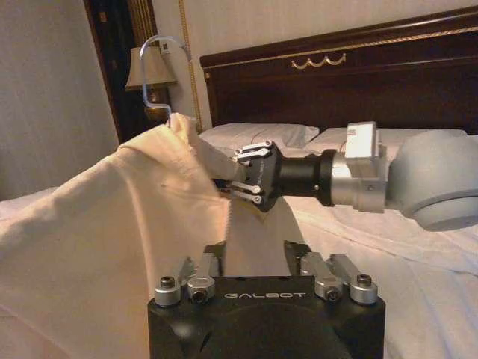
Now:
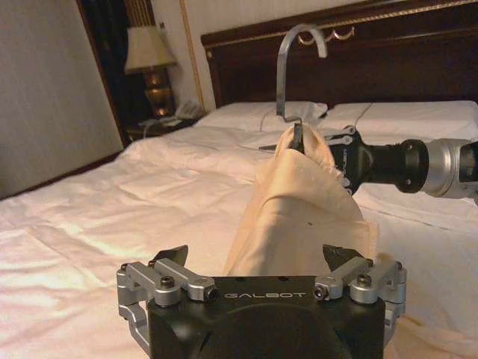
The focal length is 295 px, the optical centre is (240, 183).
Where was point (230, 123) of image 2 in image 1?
[221, 142]
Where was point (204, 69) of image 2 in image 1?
[202, 90]
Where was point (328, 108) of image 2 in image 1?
[320, 132]
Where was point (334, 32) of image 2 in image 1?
[326, 57]
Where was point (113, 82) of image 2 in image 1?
[119, 99]
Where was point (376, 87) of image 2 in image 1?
[367, 113]
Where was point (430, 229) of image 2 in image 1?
[393, 259]
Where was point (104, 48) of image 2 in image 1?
[111, 67]
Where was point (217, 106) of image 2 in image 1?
[213, 126]
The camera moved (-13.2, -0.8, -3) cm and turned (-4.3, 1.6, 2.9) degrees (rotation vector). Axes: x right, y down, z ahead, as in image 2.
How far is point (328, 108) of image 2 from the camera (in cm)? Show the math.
Match in image 1: (320, 132)
Lens distortion: small
Corrected for the turn = (320, 132) rotated by (4.3, -1.6, -2.9) degrees = (309, 105)
Disparity in x = 309 - 328 = -19 px
Pixels from centre = 309 - 240 = 69 px
Depth = (focal length * move right - pixels from centre * move ahead) / disparity = (295 * (-13.2) - 69 * (-3)) / (-19) = (-3894 - (-207)) / (-19) = -3687 / (-19) = 194.1 cm
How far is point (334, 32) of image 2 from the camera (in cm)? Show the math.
Match in image 1: (326, 57)
Lens distortion: small
Corrected for the turn = (326, 57) rotated by (4.3, -1.6, -2.9) degrees = (313, 27)
Disparity in x = 313 - 334 = -21 px
Pixels from centre = 313 - 240 = 73 px
Depth = (focal length * move right - pixels from centre * move ahead) / disparity = (295 * (-13.2) - 73 * (-3)) / (-21) = (-3894 - (-219)) / (-21) = -3675 / (-21) = 175.0 cm
